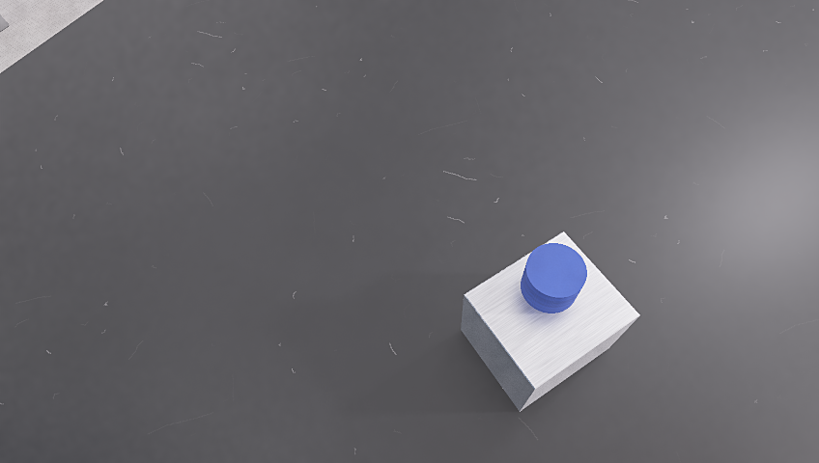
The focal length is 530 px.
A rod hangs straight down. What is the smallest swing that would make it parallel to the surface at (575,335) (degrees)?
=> 90 degrees.
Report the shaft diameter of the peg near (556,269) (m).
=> 0.03 m.
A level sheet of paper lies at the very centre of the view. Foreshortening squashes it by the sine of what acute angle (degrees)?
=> 61 degrees.
